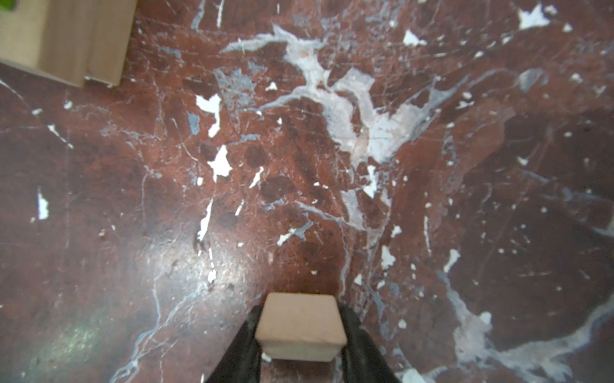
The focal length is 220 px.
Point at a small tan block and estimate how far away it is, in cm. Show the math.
Pixel: (299, 331)
Endpoints: (258, 325), (343, 329)
Span in the image = sqrt((343 - 258)**2 + (329 - 325)**2) = 85 px
Real span ~ 3.1 cm
Depth = focal length * real span / span in the image = 220 * 3.1 / 85 = 8.0 cm
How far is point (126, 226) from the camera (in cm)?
9.8
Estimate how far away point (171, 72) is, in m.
0.09
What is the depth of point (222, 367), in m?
0.06
